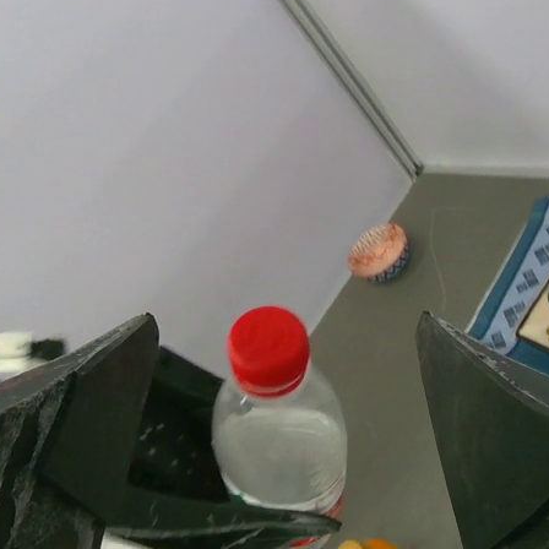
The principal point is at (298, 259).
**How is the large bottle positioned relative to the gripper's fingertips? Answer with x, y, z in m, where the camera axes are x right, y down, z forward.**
(-0.006, 0.058, 0.075)

